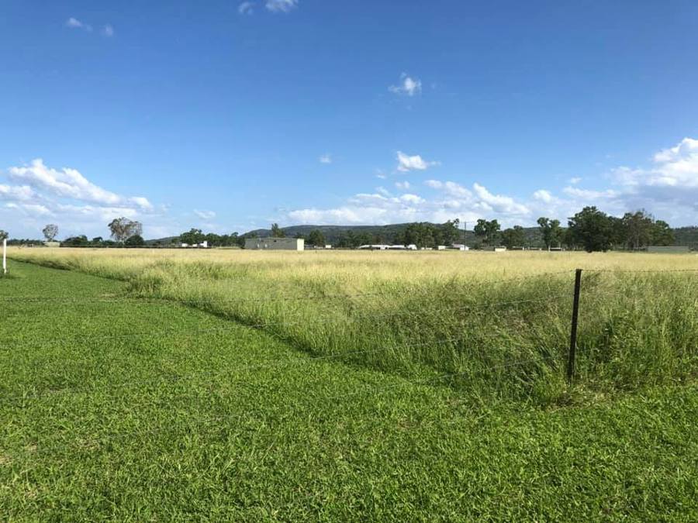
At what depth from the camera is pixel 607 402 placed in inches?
167

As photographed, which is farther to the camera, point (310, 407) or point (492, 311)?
point (492, 311)

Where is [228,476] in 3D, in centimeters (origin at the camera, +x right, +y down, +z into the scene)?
(-87, 154, 292)

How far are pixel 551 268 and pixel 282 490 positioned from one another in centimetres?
1770

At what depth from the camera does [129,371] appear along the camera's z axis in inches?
214

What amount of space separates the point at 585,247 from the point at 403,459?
280 feet

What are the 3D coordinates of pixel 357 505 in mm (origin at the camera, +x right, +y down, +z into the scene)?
(58, 1577, 2621)

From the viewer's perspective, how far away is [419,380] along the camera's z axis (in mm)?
4992

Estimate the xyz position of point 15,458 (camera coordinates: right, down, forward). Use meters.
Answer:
(-2.61, 1.54, 3.17)

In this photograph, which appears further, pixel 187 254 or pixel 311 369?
pixel 187 254

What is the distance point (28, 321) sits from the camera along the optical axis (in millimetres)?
8906

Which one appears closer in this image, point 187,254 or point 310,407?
point 310,407

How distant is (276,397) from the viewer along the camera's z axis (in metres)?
4.49

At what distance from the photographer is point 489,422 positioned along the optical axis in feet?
12.6

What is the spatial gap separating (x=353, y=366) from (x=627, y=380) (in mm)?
3328

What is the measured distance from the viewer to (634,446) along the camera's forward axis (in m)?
3.37

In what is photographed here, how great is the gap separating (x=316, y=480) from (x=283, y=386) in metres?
2.07

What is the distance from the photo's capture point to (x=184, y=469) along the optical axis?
9.86 ft

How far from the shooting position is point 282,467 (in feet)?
9.96

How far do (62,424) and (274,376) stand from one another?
225 cm

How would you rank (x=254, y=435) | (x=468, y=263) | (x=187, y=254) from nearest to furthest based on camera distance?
(x=254, y=435) → (x=468, y=263) → (x=187, y=254)

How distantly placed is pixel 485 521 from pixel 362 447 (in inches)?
44.7

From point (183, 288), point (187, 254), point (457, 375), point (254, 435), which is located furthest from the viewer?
point (187, 254)
